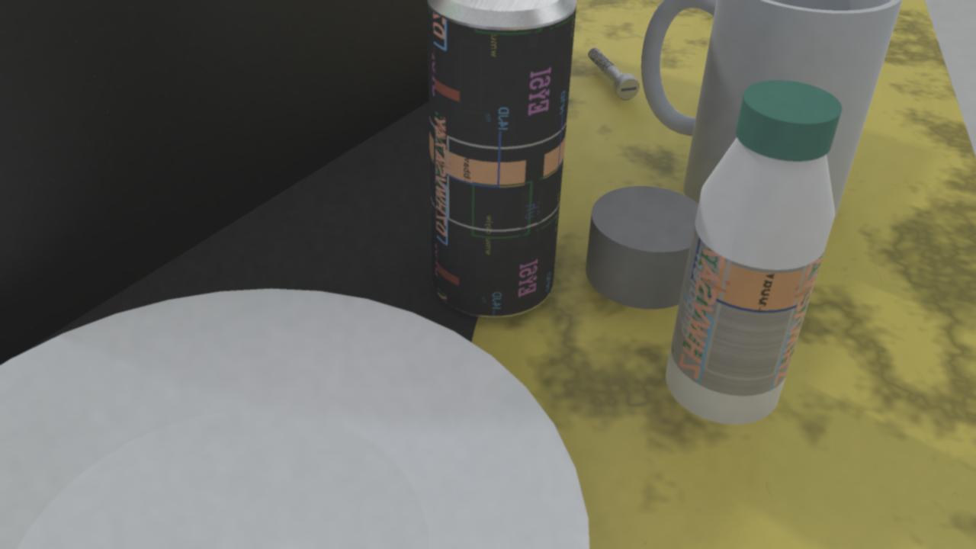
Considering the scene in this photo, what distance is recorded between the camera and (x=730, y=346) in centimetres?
31.8

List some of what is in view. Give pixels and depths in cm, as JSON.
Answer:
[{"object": "can", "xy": [497, 149], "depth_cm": 32.8}, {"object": "cylinder", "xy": [640, 245], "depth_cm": 37.7}]

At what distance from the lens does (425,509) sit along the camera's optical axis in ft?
0.977

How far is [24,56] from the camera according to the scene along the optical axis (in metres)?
0.316

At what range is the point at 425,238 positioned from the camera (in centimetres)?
42.8

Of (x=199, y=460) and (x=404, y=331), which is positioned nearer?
(x=199, y=460)

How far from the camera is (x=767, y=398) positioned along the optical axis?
335 mm

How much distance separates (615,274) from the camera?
388 millimetres

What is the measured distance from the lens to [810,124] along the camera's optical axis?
0.271 metres

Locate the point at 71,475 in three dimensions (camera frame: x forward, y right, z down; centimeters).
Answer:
(30.5, -14.1, 6.8)

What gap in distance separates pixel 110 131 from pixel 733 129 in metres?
0.268

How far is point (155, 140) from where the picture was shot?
14.87 inches

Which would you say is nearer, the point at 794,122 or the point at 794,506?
the point at 794,122

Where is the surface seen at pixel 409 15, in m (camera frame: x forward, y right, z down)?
(0.495, -0.043, -0.142)

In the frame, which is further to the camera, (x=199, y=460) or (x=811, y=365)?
(x=811, y=365)

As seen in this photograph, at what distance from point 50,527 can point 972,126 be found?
198.9cm

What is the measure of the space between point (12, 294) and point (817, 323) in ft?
1.069

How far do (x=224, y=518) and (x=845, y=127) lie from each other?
0.307 meters
